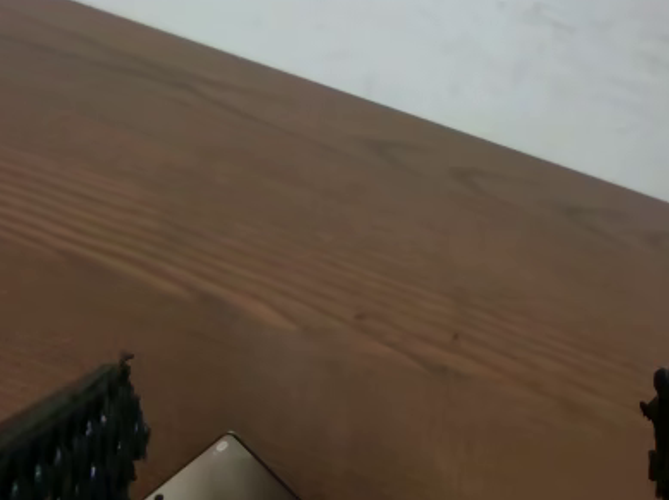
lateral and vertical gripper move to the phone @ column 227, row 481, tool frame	left: 77 mm, down: 137 mm
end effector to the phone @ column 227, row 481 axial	87 mm
